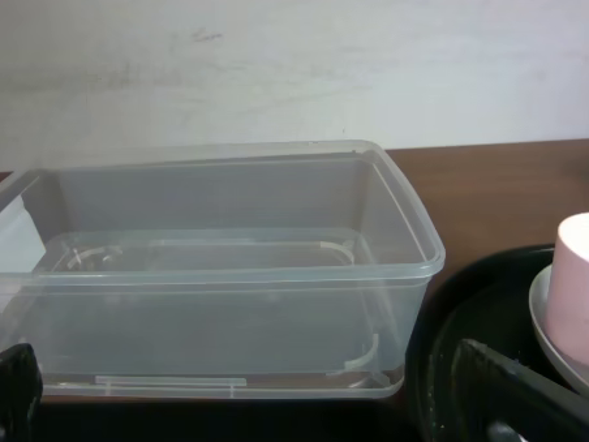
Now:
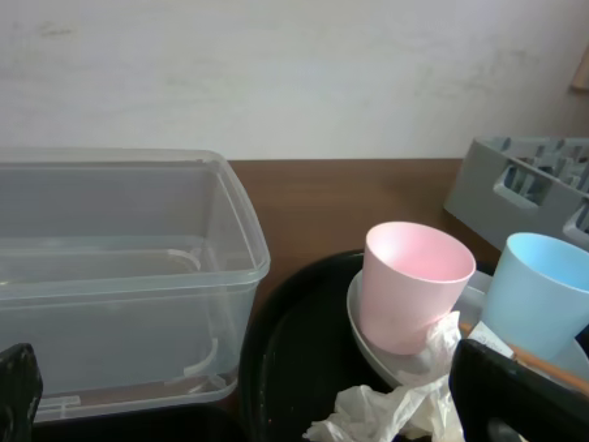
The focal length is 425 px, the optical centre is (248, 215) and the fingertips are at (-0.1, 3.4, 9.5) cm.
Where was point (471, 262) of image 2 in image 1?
out of view
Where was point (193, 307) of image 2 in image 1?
[350, 300]
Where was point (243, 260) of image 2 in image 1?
[401, 253]
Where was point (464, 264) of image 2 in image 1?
out of view
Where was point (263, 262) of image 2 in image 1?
[438, 256]
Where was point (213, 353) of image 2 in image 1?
[374, 349]
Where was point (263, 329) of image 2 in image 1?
[429, 328]
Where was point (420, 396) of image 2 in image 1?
out of view
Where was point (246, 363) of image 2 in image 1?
[413, 363]
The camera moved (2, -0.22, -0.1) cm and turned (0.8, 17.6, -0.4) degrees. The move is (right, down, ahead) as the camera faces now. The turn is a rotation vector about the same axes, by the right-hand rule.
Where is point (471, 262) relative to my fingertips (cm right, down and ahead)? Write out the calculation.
Match in image 1: out of view, so can't triangulate
Depth by eye ≈ 30.0 cm
Right of the camera ≈ 15.9 cm
Down from the camera ≈ 3.4 cm
Offset = (right, down, depth) − fingertips = (15.9, 3.4, 30.0) − (-0.1, 3.4, 9.5) = (16.0, 0.0, 20.5) cm
Is that point where the fingertips would close? no
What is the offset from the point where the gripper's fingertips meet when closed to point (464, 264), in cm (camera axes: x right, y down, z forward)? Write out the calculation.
Match in image 1: out of view, so can't triangulate
Depth by eye ≈ 30.7 cm
Right of the camera = (x − centre x) × depth / focal length = (464 − 248) × 30.7 / 425 = 15.6 cm
Down from the camera = (y − centre y) × depth / focal length = (264 − 215) × 30.7 / 425 = 3.5 cm
Offset = (right, down, depth) − fingertips = (15.6, 3.5, 30.7) − (-0.1, 3.4, 9.5) = (15.7, 0.1, 21.2) cm
Is that point where the fingertips would close? no
